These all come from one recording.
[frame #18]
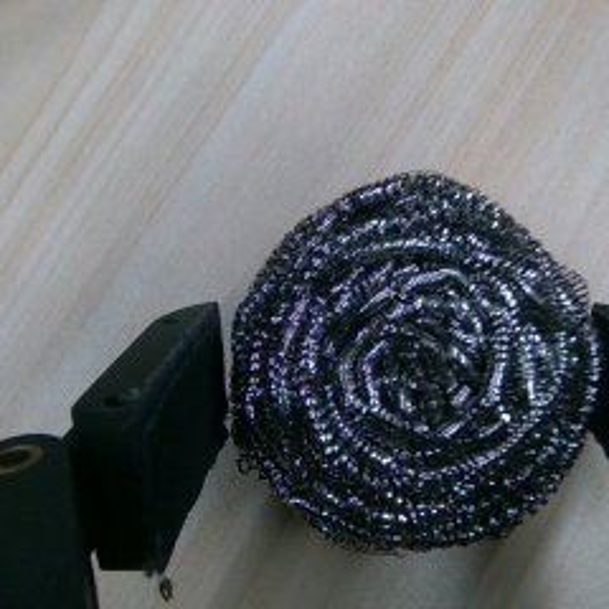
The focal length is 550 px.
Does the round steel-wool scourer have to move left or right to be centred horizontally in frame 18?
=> left
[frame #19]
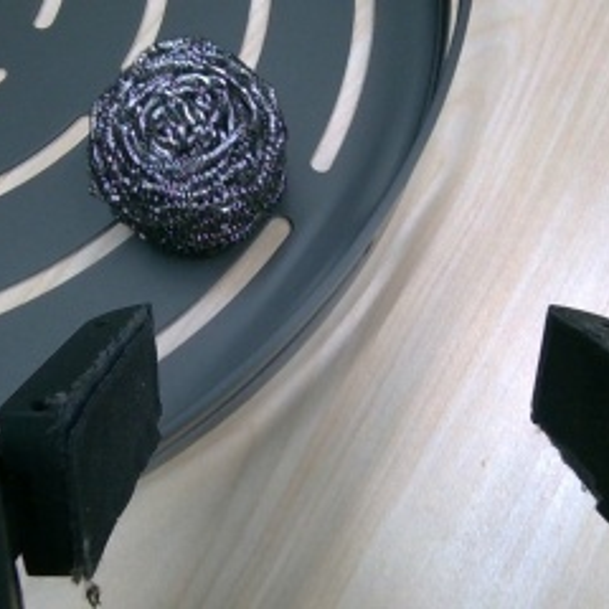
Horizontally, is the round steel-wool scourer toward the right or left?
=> left
